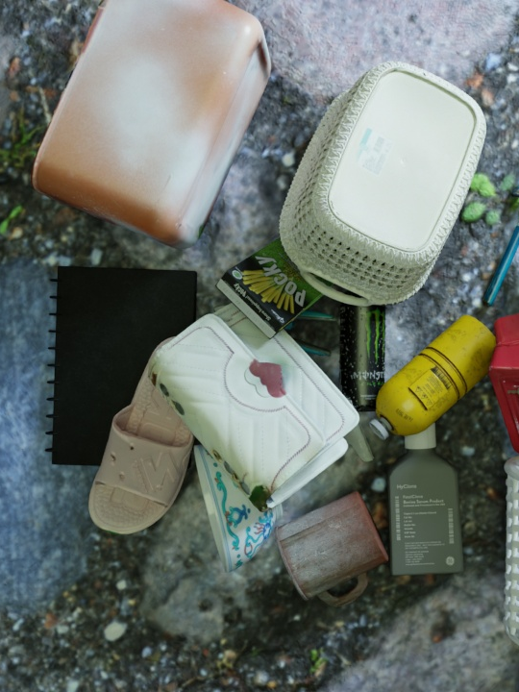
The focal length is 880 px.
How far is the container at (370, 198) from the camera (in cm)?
94.2
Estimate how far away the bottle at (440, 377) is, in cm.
98.5
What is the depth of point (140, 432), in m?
0.962
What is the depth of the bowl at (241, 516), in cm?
98.1
